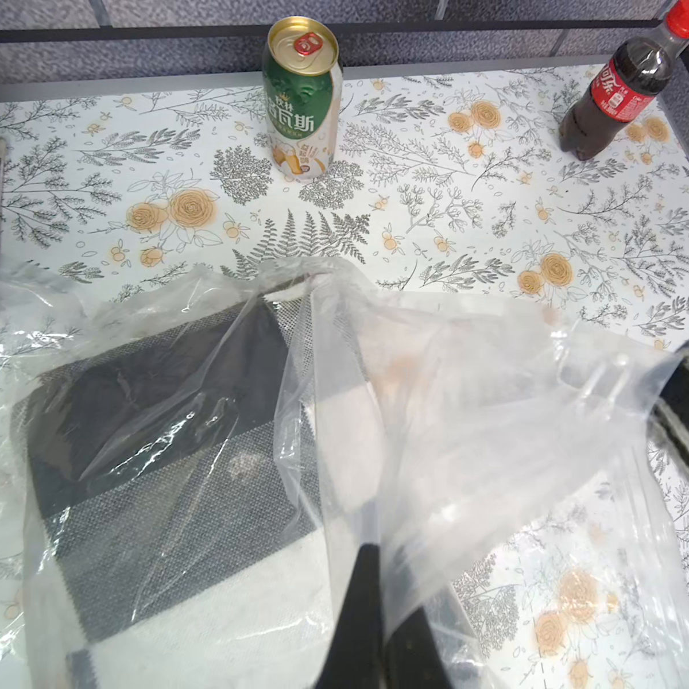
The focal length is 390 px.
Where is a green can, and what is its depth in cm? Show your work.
Position in the image: (301, 107)
Endpoints: (265, 101), (340, 95)
Span in pixels = √((340 - 265)² + (101 - 95)²) = 75 px
Physical span ≈ 6.1 cm
Depth = focal length · physical span / span in pixels = 390 · 6.1 / 75 = 31.7 cm
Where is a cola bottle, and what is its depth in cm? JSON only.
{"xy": [617, 95], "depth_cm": 40.9}
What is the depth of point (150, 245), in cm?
34.8
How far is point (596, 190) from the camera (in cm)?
48.5
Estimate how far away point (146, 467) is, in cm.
25.9
